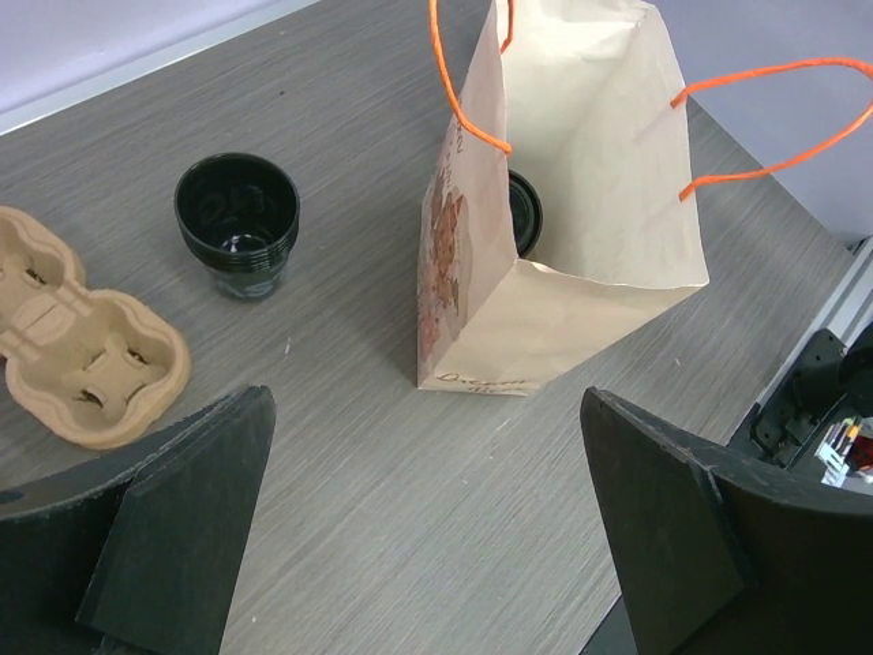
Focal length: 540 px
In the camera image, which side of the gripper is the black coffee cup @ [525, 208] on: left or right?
right
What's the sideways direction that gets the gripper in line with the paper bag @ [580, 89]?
right
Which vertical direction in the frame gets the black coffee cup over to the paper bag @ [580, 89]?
up
